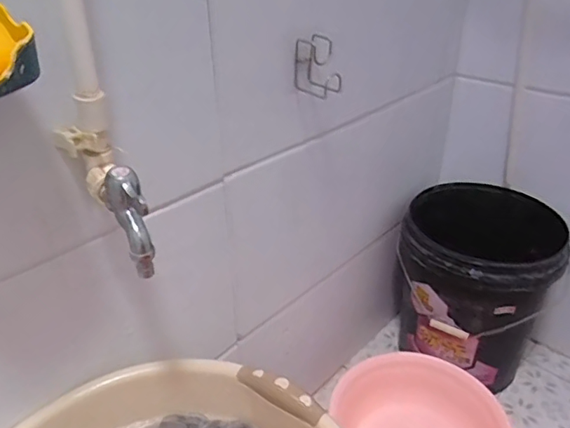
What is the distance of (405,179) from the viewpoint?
127.0 centimetres

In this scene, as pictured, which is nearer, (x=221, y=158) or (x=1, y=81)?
(x=1, y=81)

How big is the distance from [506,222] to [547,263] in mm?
171

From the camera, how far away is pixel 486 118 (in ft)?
3.736

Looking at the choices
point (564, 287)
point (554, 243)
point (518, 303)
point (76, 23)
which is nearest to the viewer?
point (76, 23)

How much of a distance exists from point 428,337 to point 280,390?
578 mm

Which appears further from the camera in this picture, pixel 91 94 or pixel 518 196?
pixel 518 196

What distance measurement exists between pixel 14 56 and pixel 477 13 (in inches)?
40.55

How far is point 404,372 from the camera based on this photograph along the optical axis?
41.34 inches

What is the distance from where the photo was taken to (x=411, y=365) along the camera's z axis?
1057 mm

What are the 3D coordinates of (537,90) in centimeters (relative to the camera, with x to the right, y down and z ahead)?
(51.3, -25.0, 103.0)

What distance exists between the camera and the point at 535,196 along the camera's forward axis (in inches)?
43.79

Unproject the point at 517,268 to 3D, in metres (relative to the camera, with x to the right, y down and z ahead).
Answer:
(0.413, 0.097, 0.902)

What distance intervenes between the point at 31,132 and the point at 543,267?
33.71 inches

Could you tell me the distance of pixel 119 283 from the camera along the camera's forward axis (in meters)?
0.603

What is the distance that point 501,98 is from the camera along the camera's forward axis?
1.099 metres

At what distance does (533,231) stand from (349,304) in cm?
43.3

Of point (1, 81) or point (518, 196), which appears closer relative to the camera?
point (1, 81)

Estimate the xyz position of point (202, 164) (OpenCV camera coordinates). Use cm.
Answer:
(-12.2, -7.4, 75.6)

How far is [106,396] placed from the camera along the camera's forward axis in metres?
0.609

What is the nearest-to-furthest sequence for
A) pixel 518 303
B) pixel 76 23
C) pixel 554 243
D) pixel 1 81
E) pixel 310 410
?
pixel 1 81
pixel 76 23
pixel 310 410
pixel 518 303
pixel 554 243

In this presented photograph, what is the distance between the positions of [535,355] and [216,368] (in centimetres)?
91.6

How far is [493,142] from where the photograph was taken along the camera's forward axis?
1.157 metres
